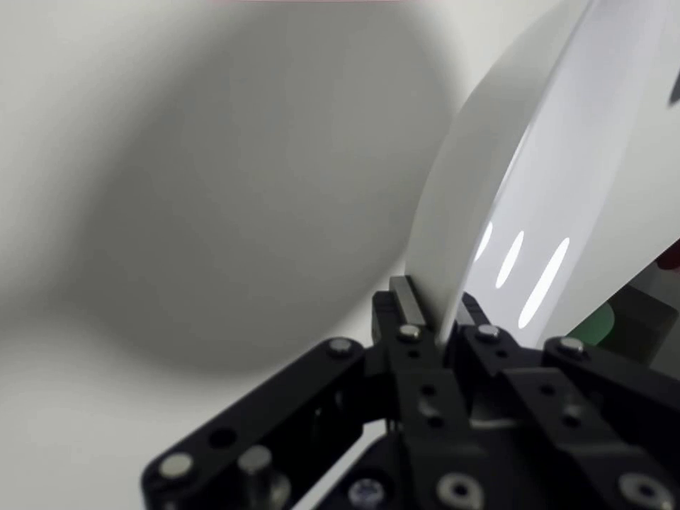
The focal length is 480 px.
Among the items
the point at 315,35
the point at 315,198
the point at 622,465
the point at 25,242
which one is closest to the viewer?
the point at 622,465

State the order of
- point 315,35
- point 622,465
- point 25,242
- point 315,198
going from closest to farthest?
point 622,465
point 25,242
point 315,35
point 315,198

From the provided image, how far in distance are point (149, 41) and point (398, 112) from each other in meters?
0.14

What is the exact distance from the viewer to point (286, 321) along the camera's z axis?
29.5 cm

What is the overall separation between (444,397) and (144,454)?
237 mm

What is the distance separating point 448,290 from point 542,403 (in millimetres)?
52

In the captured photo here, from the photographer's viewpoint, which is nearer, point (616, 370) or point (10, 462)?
point (616, 370)

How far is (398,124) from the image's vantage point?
272 mm

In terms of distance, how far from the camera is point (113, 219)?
188 mm

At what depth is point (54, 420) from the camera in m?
0.22

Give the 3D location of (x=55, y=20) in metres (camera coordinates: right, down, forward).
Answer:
(-0.088, -0.073, 0.148)

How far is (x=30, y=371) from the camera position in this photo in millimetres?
198

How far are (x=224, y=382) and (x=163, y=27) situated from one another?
0.643 ft

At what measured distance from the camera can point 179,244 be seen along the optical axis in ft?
0.71

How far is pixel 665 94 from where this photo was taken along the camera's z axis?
0.50 metres

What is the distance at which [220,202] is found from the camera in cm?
22.1

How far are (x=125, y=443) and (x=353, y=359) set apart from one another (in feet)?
0.66

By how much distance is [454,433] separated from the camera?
0.09m

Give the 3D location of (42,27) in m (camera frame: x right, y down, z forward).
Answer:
(-0.091, -0.070, 0.146)

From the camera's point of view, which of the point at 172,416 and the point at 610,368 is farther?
the point at 172,416

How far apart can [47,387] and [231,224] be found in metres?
0.11

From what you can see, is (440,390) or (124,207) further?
(124,207)

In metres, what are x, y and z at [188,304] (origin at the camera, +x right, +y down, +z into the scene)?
(-0.075, 0.025, 0.239)
